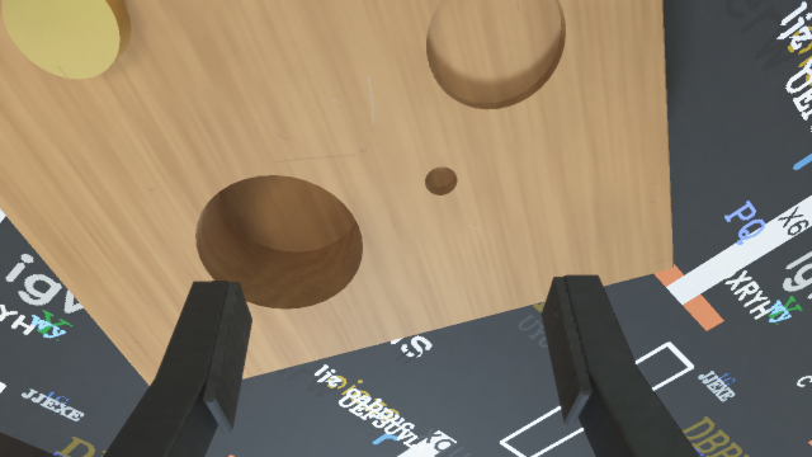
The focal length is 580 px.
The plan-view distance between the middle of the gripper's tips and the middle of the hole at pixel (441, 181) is 1.4 cm.
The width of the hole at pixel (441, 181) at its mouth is 0.9 cm.
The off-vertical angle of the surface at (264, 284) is 0 degrees.
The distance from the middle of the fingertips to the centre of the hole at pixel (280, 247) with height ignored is 3.8 cm.
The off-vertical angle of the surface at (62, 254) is 90 degrees.
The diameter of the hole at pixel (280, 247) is 4.7 cm.
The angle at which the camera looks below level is 56 degrees.
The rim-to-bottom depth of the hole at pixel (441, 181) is 0.4 cm.
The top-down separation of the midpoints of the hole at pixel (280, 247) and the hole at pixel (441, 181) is 4.9 cm.
